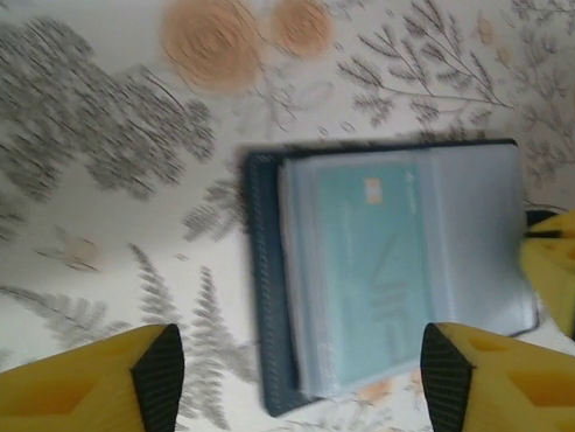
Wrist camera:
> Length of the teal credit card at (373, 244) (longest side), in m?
0.090 m
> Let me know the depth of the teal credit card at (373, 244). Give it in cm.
19.3 cm
